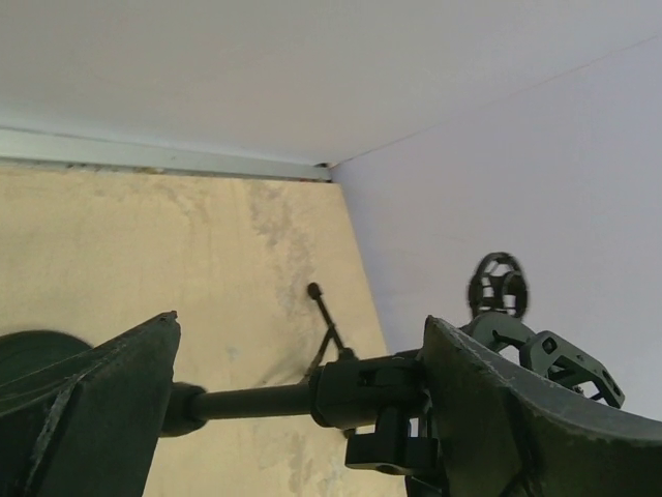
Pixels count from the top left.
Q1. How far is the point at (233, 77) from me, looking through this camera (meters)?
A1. The camera is 0.330 m from the point at (233, 77).

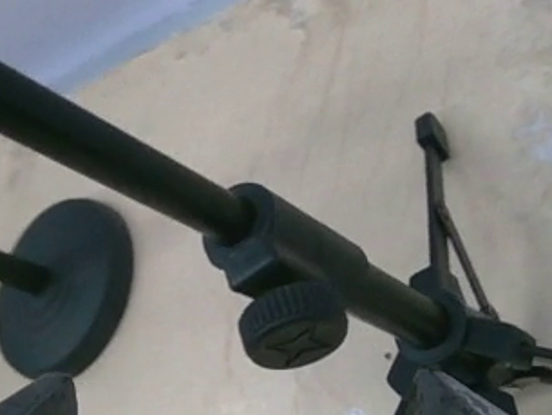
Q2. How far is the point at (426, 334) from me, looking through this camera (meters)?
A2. The camera is 0.214 m from the point at (426, 334).

